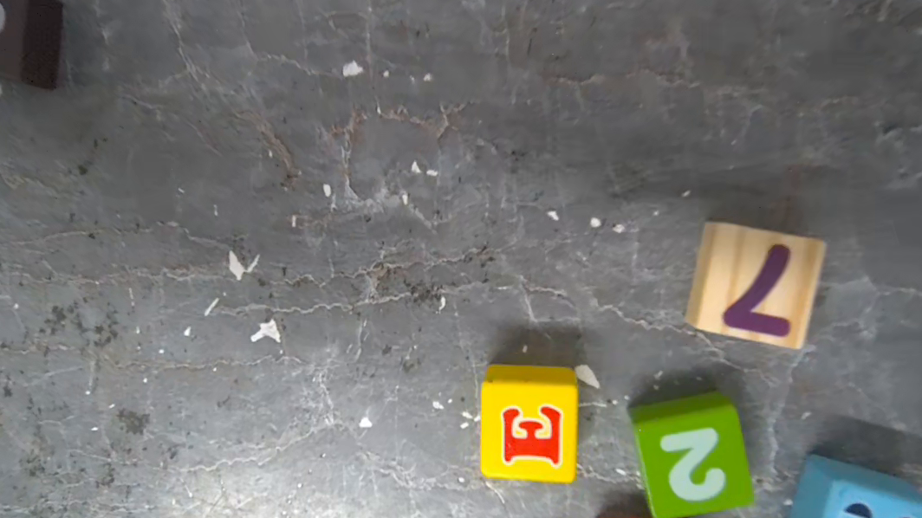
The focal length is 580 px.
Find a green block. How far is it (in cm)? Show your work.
Position in the image: (693, 455)
Opposite edges: (641, 466), (744, 446)
Span in the image = sqrt((744 - 641)**2 + (466 - 446)**2) = 105 px
True span ~ 3.0 cm
Depth = focal length * true span / span in the image = 580 * 3.0 / 105 = 16.6 cm
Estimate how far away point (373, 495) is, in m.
0.207
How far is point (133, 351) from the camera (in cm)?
21.7
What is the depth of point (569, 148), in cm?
18.6
